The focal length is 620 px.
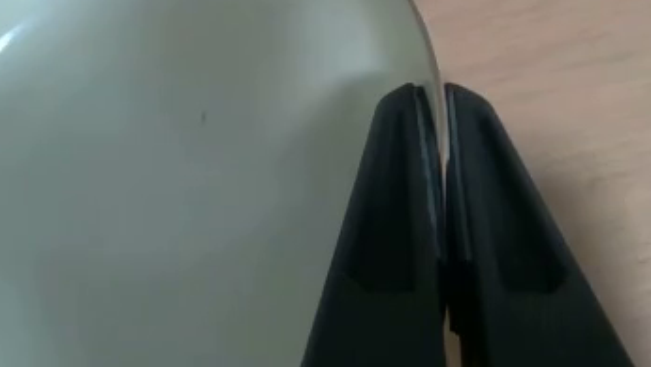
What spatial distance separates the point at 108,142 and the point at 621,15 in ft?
0.457

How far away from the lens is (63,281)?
0.523 ft

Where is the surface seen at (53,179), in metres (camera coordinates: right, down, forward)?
(-0.068, -0.001, 0.165)

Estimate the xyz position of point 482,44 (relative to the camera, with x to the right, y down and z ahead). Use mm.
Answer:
(44, -38, 164)

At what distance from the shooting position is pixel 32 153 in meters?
0.167

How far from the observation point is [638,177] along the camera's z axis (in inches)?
5.65

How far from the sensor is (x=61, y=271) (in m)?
0.160

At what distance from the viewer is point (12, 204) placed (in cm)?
16.5

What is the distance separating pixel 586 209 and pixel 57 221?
0.130 meters

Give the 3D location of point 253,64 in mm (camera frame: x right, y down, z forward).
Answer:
(-18, -31, 160)

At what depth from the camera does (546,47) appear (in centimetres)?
15.9

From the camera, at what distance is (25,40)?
0.171m

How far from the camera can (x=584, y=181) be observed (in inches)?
5.78

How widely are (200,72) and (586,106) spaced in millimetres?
100

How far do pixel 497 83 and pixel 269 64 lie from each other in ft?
0.197

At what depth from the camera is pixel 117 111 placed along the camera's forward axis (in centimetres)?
16.6
